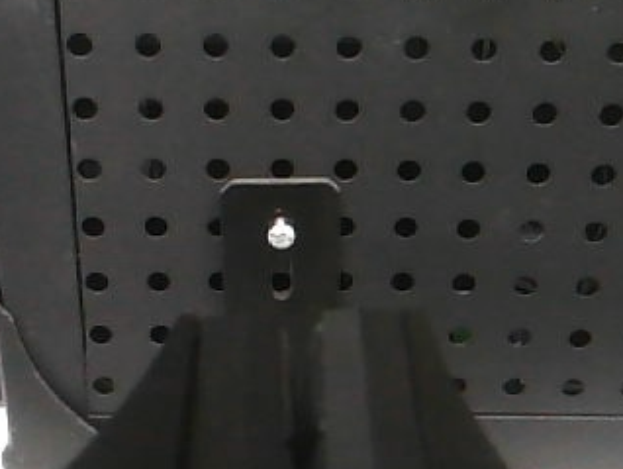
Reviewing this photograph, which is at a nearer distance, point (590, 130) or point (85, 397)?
point (590, 130)

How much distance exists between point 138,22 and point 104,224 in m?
0.053

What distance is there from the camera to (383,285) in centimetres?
25.2

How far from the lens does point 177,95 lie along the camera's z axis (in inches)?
8.91

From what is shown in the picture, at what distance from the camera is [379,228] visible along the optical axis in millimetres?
244

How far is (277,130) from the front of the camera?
0.231 metres

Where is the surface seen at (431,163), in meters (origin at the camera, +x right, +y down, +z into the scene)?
(0.029, -0.017, 0.236)

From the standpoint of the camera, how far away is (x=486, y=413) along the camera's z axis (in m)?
0.270

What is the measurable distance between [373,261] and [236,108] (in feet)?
0.177

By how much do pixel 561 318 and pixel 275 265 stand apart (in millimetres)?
76

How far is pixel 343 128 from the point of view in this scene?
23.1cm

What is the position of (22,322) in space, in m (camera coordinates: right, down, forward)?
(-0.075, 0.023, 0.254)

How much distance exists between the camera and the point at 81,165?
0.236m

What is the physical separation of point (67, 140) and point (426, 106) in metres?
0.086

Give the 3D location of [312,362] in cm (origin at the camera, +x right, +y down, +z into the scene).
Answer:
(0.0, 1.3, 10.1)

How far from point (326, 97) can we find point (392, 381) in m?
0.141

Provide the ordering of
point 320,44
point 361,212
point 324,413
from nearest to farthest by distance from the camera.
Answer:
1. point 324,413
2. point 320,44
3. point 361,212

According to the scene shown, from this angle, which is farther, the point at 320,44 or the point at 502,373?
the point at 502,373

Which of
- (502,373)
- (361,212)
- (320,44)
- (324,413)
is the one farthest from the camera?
(502,373)

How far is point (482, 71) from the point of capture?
0.738 feet

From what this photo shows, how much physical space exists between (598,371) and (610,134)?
6.8cm

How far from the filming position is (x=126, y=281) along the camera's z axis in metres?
0.250

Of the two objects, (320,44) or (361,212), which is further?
(361,212)
